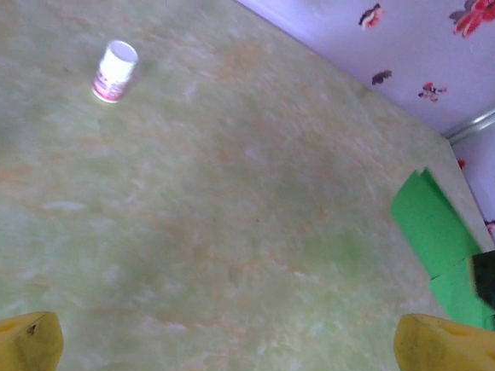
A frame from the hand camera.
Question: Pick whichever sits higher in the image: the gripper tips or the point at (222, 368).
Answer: In the image, the gripper tips appear higher than the point at (222, 368).

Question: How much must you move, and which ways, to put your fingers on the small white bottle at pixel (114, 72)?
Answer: 100 mm to the left, 31 mm up and 237 mm forward, relative to the hand.

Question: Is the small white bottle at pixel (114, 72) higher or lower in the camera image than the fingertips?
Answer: The small white bottle at pixel (114, 72) is higher in the camera image.

